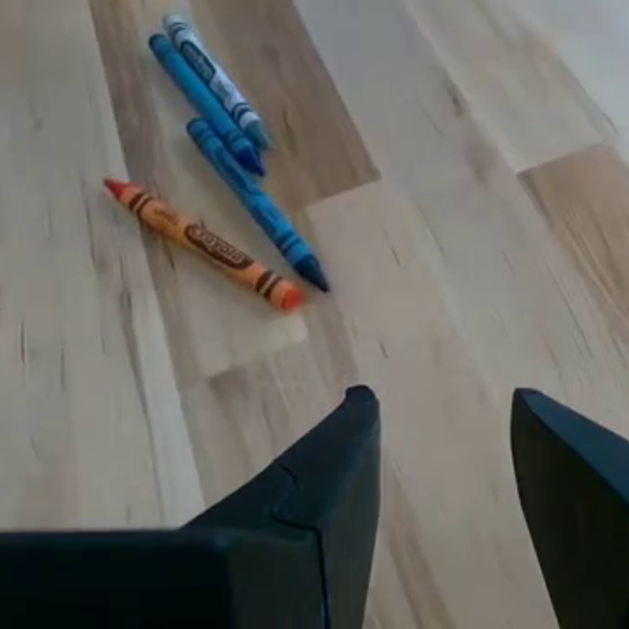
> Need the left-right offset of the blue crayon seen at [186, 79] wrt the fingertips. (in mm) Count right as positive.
-98
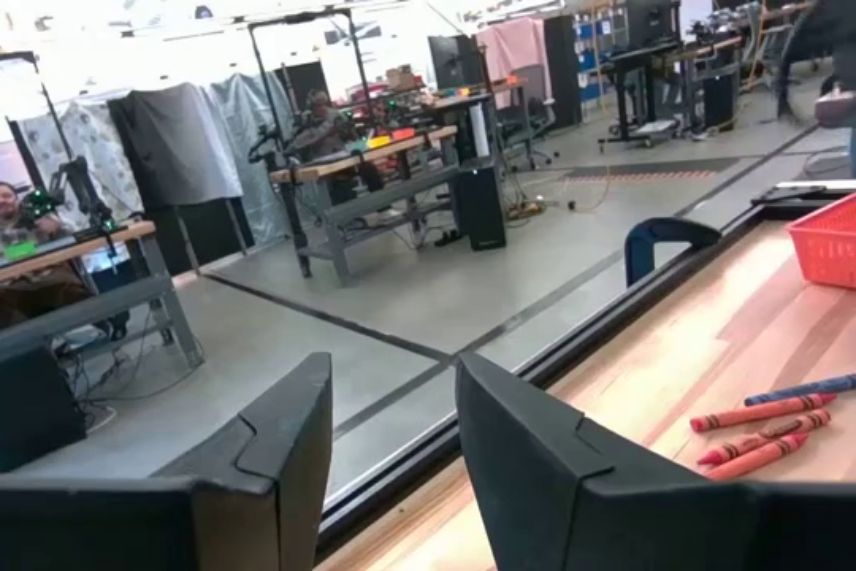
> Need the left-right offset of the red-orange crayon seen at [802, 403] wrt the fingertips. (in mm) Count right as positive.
284
